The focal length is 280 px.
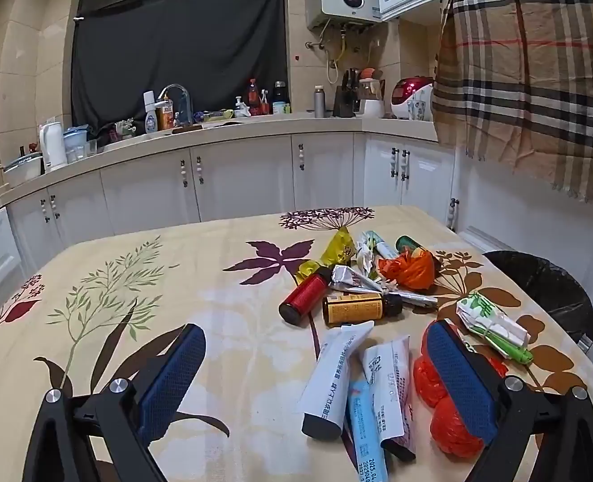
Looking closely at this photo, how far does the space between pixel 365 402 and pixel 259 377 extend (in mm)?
80

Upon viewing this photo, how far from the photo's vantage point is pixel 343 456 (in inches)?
4.87

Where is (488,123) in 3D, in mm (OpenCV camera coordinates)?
(447, -284, 489)

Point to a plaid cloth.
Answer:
[545,74]

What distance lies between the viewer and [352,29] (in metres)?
1.360

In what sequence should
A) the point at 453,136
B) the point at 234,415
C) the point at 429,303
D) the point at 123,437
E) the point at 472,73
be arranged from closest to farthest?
the point at 123,437, the point at 234,415, the point at 429,303, the point at 472,73, the point at 453,136

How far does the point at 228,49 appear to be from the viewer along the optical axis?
1.385 metres

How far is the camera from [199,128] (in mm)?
1070

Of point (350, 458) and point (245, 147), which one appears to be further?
point (245, 147)

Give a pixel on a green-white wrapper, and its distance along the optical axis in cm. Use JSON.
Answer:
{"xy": [491, 330], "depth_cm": 17.5}

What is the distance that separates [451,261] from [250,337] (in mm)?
256

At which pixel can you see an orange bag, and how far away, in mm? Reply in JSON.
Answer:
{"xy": [415, 269], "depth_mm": 257}

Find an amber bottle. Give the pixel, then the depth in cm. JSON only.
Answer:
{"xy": [357, 310], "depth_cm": 22.6}

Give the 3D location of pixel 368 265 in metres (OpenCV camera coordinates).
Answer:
(0.080, 0.027, 0.296)

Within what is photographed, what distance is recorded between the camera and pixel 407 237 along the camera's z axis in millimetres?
330

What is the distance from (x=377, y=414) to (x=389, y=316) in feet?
0.402

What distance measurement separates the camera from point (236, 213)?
1.203 m

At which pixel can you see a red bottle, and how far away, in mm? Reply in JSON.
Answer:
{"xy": [305, 298], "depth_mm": 241}

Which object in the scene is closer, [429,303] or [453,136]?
[429,303]

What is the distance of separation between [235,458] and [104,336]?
189mm

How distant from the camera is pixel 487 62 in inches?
16.85

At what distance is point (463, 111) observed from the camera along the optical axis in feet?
1.851

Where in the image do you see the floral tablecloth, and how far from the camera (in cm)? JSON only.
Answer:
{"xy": [222, 307], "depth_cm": 26.5}
